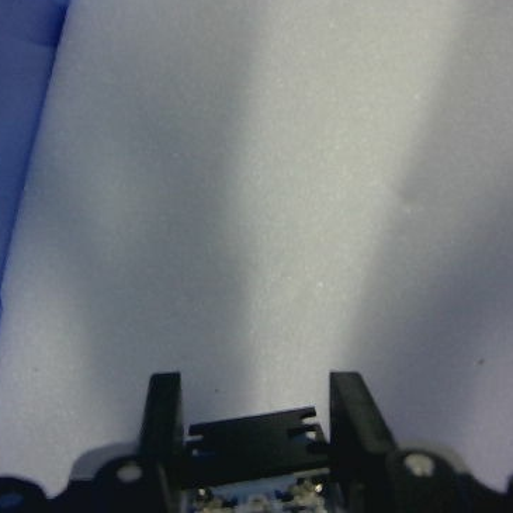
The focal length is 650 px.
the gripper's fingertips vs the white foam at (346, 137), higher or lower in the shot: lower
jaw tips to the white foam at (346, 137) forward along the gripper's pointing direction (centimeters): 2.8
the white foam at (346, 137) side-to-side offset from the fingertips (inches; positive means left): -1.0
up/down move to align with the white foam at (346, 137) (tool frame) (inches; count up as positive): 2.6
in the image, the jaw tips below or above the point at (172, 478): above
